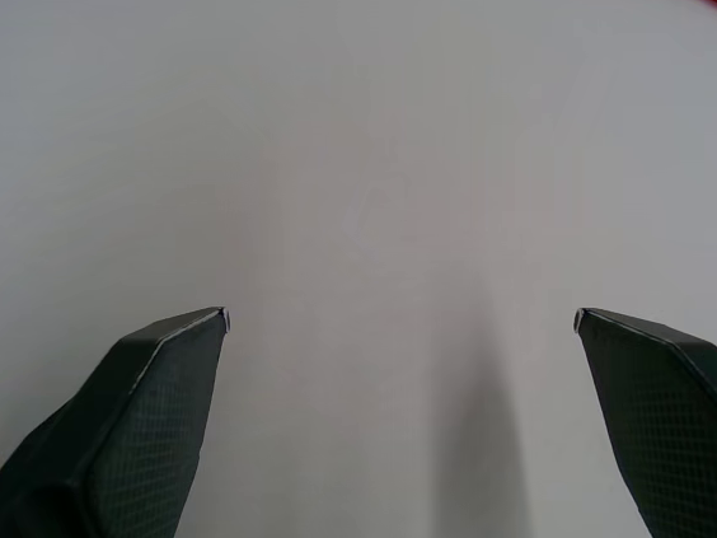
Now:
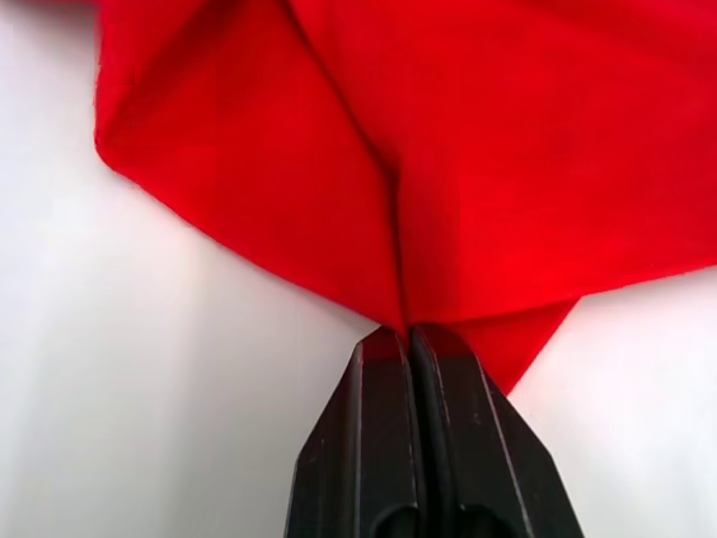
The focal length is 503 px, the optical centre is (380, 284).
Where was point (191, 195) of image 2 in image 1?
out of view
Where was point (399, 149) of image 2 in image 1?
out of view
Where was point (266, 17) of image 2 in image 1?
out of view
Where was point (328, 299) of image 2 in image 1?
out of view
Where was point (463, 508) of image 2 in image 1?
on the gripper
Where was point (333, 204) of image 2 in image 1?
out of view
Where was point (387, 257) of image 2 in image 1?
out of view
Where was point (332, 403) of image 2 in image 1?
on the gripper
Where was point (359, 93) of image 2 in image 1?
out of view
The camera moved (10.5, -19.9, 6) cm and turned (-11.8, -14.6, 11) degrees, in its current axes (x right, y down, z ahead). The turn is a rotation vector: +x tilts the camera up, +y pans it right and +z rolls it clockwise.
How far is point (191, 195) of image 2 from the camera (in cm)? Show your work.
Match in image 1: out of view, so can't triangulate
Depth ~ 10.4 cm
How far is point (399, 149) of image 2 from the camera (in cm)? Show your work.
Match in image 1: out of view, so can't triangulate
Depth ~ 10.2 cm
